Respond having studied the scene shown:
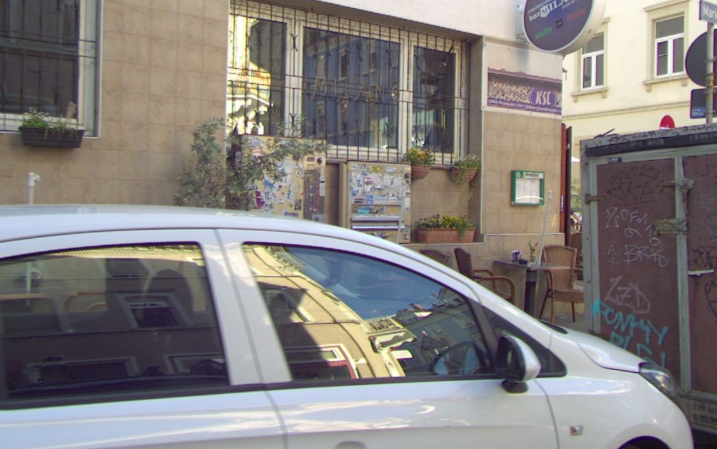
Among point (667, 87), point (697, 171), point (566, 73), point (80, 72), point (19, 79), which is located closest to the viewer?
point (697, 171)

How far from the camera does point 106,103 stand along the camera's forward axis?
16.8 feet

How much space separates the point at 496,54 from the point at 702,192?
439 cm

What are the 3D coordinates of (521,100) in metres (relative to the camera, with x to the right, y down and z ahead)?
(2.03, -1.51, 8.03)

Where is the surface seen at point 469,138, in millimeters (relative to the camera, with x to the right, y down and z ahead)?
(1335, -1013, 7722)

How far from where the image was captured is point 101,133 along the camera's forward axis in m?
5.11

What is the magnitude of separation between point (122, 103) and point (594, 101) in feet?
70.8

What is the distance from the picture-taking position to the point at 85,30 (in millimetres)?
5137

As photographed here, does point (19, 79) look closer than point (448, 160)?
No

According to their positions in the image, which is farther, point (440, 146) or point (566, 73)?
point (566, 73)

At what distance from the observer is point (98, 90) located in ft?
16.7

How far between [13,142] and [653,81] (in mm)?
21686

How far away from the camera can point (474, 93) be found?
25.3 ft

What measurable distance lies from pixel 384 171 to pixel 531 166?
92.9 inches

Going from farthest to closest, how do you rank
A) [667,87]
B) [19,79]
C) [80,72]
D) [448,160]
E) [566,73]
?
[566,73]
[667,87]
[19,79]
[448,160]
[80,72]

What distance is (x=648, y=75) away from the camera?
21.9m

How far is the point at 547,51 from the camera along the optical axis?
27.1ft

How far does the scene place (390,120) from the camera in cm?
725

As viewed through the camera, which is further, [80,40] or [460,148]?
[460,148]

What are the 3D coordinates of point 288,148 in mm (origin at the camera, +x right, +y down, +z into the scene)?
(-553, -565, 4805)

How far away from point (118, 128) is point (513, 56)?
4980 mm

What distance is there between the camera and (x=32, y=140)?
4669 mm

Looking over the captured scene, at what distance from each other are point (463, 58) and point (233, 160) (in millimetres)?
3575
